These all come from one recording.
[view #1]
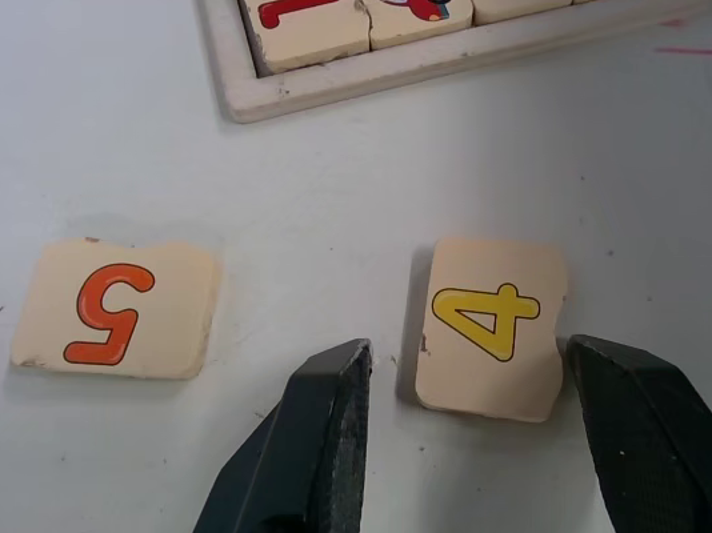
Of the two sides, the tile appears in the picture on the left.
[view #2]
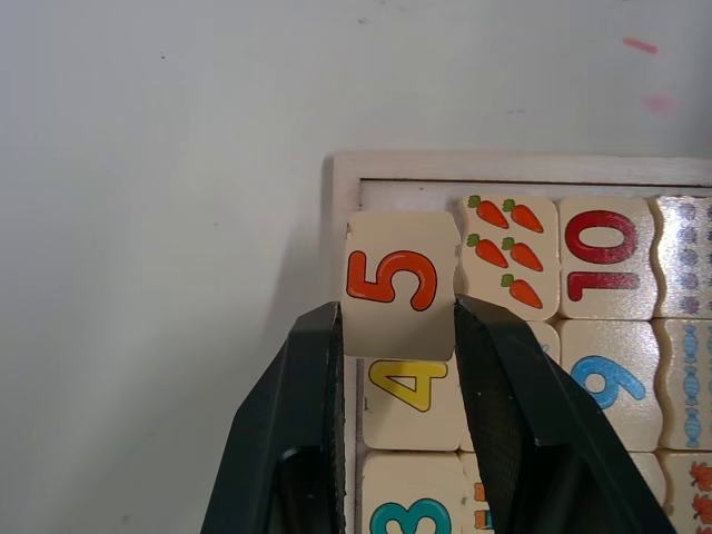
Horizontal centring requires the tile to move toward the left.
